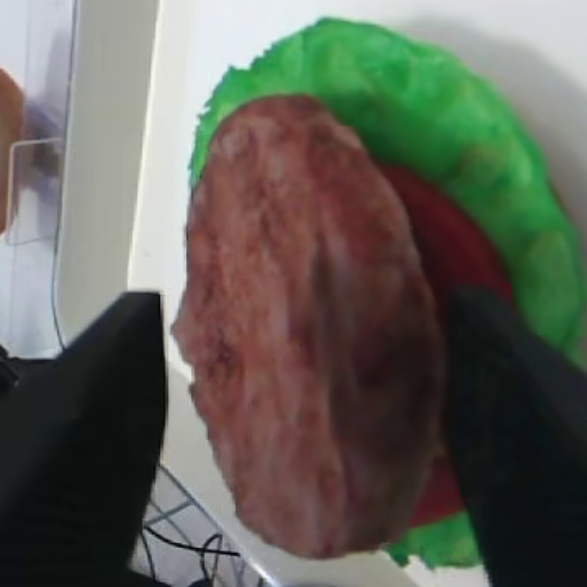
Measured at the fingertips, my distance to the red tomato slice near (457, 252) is 1.7 inches.
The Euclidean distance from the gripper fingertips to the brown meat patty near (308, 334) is 0.1 inches.
